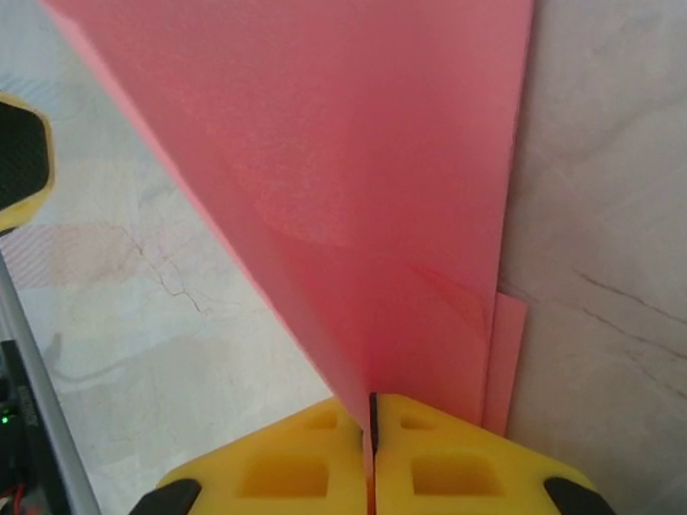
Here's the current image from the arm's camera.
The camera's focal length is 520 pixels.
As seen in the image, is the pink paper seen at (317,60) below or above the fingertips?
above
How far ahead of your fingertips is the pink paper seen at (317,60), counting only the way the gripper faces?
0.027 meters
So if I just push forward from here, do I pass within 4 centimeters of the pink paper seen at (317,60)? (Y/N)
N
